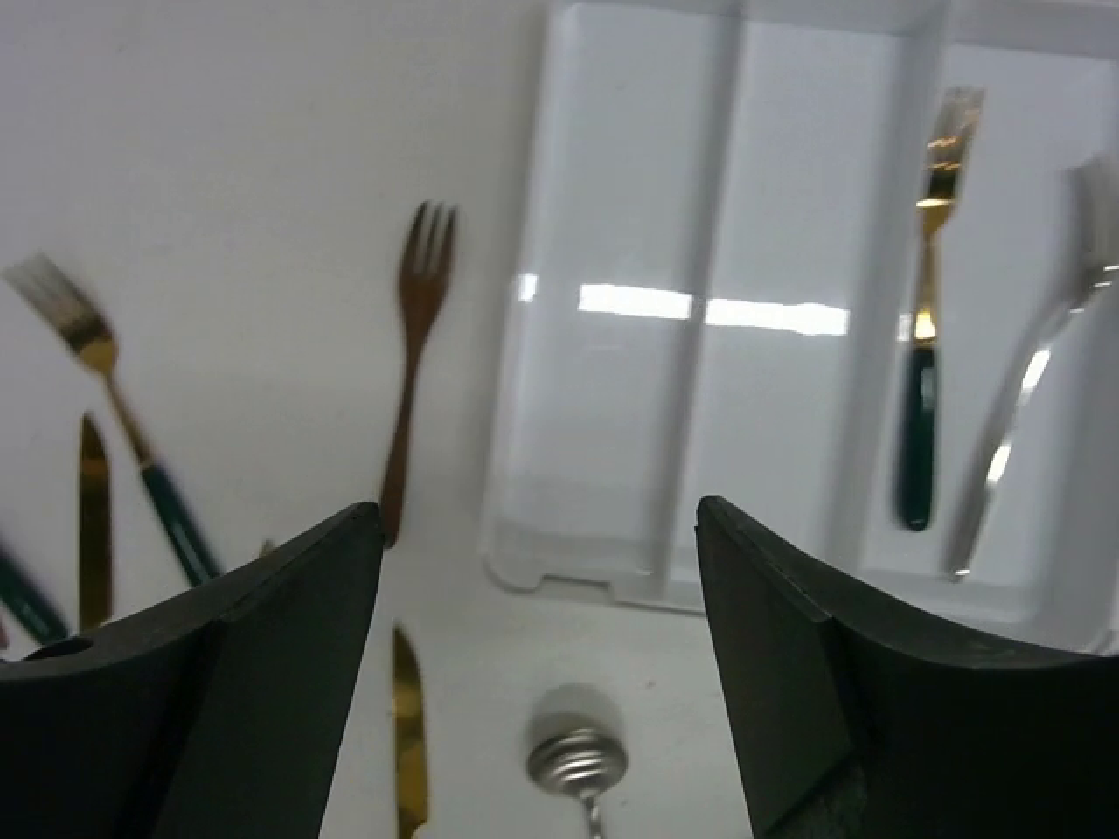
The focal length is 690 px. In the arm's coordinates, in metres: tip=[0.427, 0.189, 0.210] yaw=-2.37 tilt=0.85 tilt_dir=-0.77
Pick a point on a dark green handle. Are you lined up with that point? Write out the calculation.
Dark green handle: pixel (922, 392)
Going straight down, the gripper lands at: (569, 456)
Gap right in the image ≈ 0.160 m
Gap up in the image ≈ 0.027 m
Image right, in the arm's axes = (cos(yaw), sin(yaw)) = (cos(-2.37), sin(-2.37)) = (-0.717, -0.697)
Image up, in the arm's axes = (-sin(yaw), cos(yaw)) = (0.697, -0.717)
Move = gap right · image right + gap up · image up = 0.160 · (-0.717, -0.697) + 0.027 · (0.697, -0.717) = (-0.096, -0.131) m
Goal = tip + move = (0.427, 0.189) + (-0.096, -0.131) = (0.331, 0.058) m
Length of the move = √((-0.096)² + (-0.131)²) = 0.162 m
Lined up (within 0.02 m)? 0.162 ≥ 0.02, so no
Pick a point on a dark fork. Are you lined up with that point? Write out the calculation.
Dark fork: pixel (429, 249)
Going straight down, the gripper lands at: (569, 456)
Gap right in the image ≈ -0.062 m
Gap up in the image ≈ 0.097 m
Image right, in the arm's axes = (cos(yaw), sin(yaw)) = (cos(-2.37), sin(-2.37)) = (-0.717, -0.697)
Image up, in the arm's axes = (-sin(yaw), cos(yaw)) = (0.697, -0.717)
Move = gap right · image right + gap up · image up = -0.062 · (-0.717, -0.697) + 0.097 · (0.697, -0.717) = (0.112, -0.026) m
Goal = tip + move = (0.427, 0.189) + (0.112, -0.026) = (0.539, 0.163) m
Length of the move = √(0.112² + (-0.026)²) = 0.115 m
Lined up (within 0.02 m)? 0.115 ≥ 0.02, so no
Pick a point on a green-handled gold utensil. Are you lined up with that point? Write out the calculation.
Green-handled gold utensil: pixel (37, 278)
Going straight down, the gripper lands at: (569, 456)
Gap right in the image ≈ -0.254 m
Gap up in the image ≈ 0.089 m
Image right, in the arm's axes = (cos(yaw), sin(yaw)) = (cos(-2.37), sin(-2.37)) = (-0.717, -0.697)
Image up, in the arm's axes = (-sin(yaw), cos(yaw)) = (0.697, -0.717)
Move = gap right · image right + gap up · image up = -0.254 · (-0.717, -0.697) + 0.089 · (0.697, -0.717) = (0.244, 0.113) m
Goal = tip + move = (0.427, 0.189) + (0.244, 0.113) = (0.671, 0.302) m
Length of the move = √(0.244² + 0.113²) = 0.269 m
Lined up (within 0.02 m)? 0.269 ≥ 0.02, so no
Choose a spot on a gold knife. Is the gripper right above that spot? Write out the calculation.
Gold knife: pixel (406, 672)
Going straight down, the gripper lands at: (569, 456)
Gap right in the image ≈ -0.082 m
Gap up in the image ≈ -0.106 m
Image right, in the arm's axes = (cos(yaw), sin(yaw)) = (cos(-2.37), sin(-2.37)) = (-0.717, -0.697)
Image up, in the arm's axes = (-sin(yaw), cos(yaw)) = (0.697, -0.717)
Move = gap right · image right + gap up · image up = -0.082 · (-0.717, -0.697) + (-0.106) · (0.697, -0.717) = (-0.015, 0.133) m
Goal = tip + move = (0.427, 0.189) + (-0.015, 0.133) = (0.412, 0.322) m
Length of the move = √((-0.015)² + 0.133²) = 0.134 m
Lined up (within 0.02 m)? 0.134 ≥ 0.02, so no
